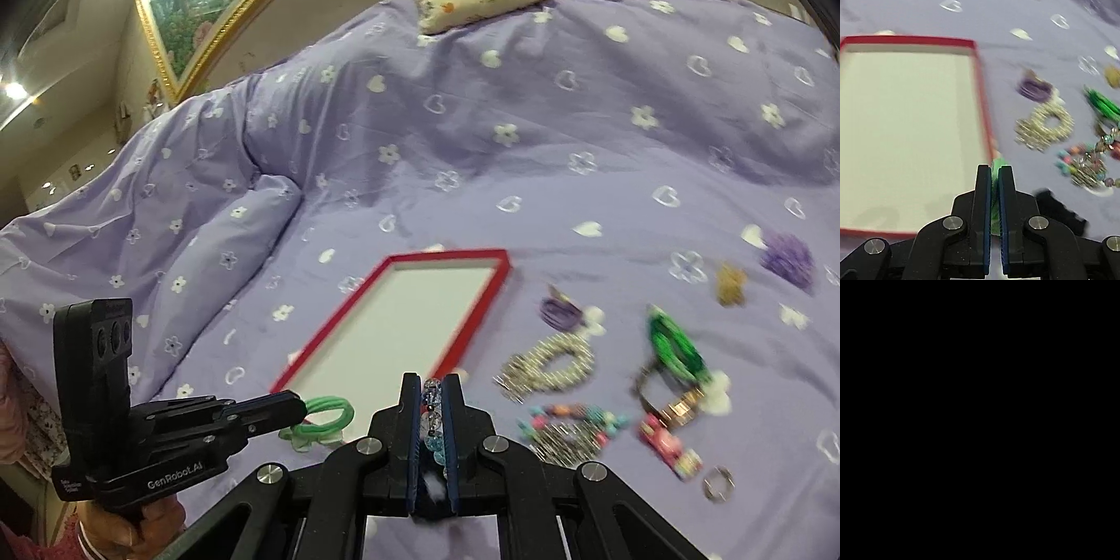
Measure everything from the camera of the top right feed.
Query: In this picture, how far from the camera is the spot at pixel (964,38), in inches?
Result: I'd estimate 14.4 in.
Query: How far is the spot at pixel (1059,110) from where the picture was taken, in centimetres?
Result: Roughly 34.0 cm from the viewpoint.
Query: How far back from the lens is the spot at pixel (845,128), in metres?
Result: Somewhere near 0.265 m.
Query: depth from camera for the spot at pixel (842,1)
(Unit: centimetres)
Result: 36.6 cm or so.
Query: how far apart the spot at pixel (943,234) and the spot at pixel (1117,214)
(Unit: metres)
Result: roughly 0.242 m
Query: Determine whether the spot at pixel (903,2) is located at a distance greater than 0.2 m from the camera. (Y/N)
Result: Y.
